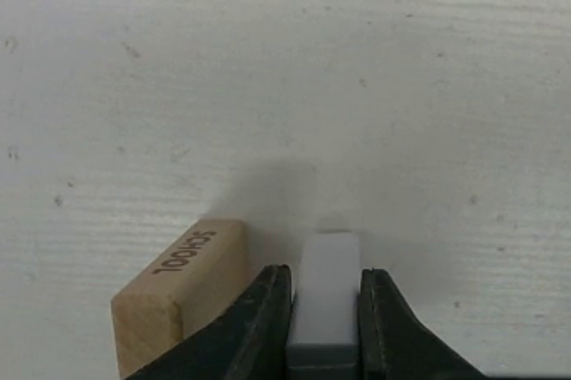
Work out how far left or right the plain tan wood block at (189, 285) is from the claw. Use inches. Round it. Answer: left: 1 inch
